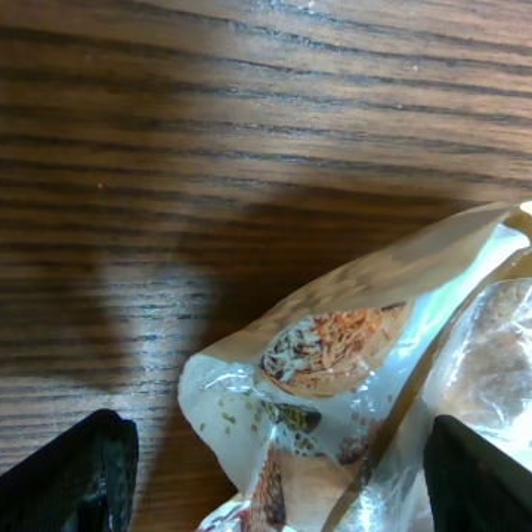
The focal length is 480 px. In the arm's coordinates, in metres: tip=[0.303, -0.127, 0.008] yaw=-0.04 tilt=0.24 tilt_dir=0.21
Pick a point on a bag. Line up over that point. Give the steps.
Bag: pixel (340, 355)
Going straight down, the gripper lands at: (270, 437)
Offset right in the picture ≈ 0.011 m
Offset up in the picture ≈ 0.020 m
Picture right, in the arm's axes = (cos(yaw), sin(yaw)) = (cos(-0.04), sin(-0.04)) = (0.999, -0.040)
Picture up, in the arm's axes = (-sin(yaw), cos(yaw)) = (0.040, 0.999)
Move = offset right · picture right + offset up · picture up = 0.011 · (0.999, -0.040) + 0.020 · (0.040, 0.999) = (0.012, 0.020) m
New position = tip + move = (0.303, -0.127) + (0.012, 0.020) = (0.315, -0.107) m
Length of the move = √(0.012² + 0.020²) = 0.023 m
Lined up to begin with (within 0.02 m)? 0.023 ≥ 0.02, so no
